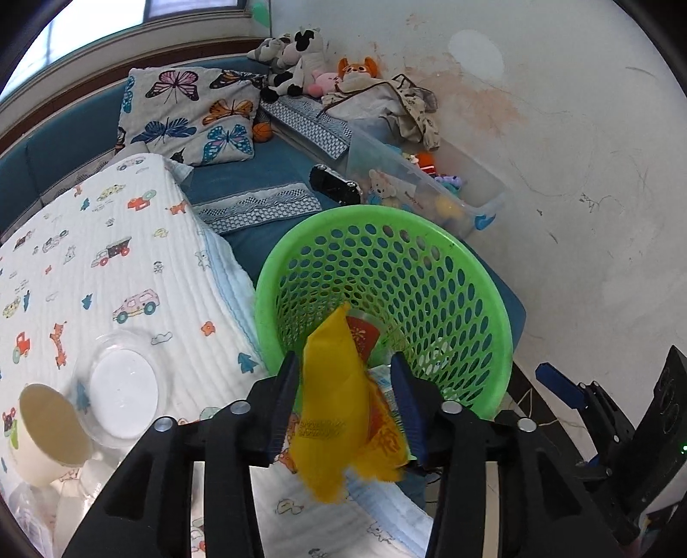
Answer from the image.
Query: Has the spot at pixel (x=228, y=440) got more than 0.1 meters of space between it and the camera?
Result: No.
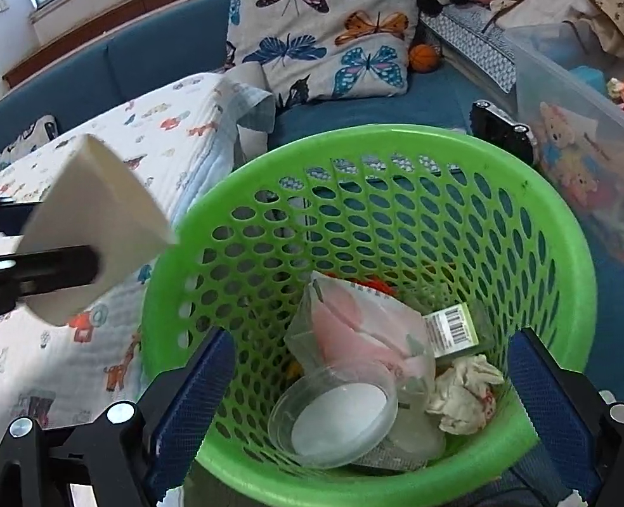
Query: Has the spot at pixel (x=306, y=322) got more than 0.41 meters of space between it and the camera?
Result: No.
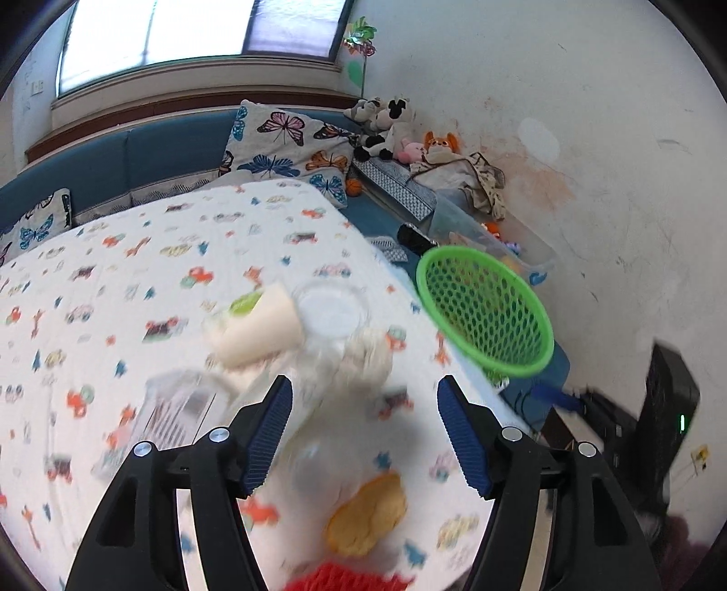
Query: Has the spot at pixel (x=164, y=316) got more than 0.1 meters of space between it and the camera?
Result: Yes.
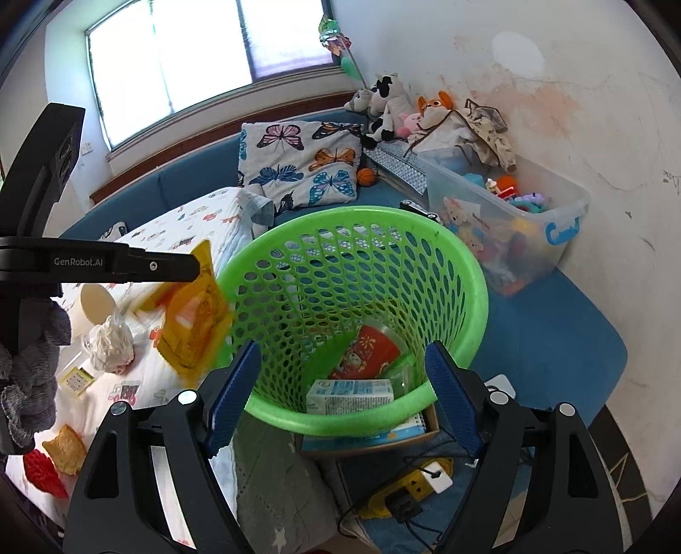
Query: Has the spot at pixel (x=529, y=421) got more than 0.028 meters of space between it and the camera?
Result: Yes.
